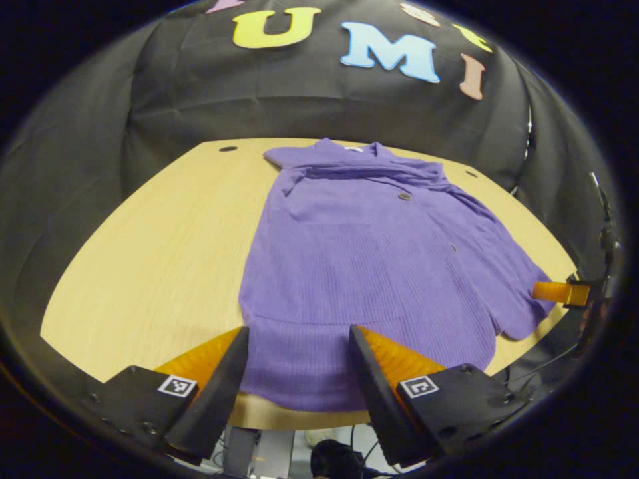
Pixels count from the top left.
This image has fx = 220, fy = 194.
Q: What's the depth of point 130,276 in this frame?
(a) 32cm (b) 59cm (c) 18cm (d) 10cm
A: c
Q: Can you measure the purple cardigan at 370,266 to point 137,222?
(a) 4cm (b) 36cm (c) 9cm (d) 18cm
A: b
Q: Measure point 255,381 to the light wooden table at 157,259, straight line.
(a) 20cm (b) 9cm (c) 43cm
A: a
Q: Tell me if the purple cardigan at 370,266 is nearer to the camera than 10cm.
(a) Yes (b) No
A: b
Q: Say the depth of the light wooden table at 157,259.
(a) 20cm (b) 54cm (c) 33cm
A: a
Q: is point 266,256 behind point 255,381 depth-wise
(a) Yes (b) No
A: a
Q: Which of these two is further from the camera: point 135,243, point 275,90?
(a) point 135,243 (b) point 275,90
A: b
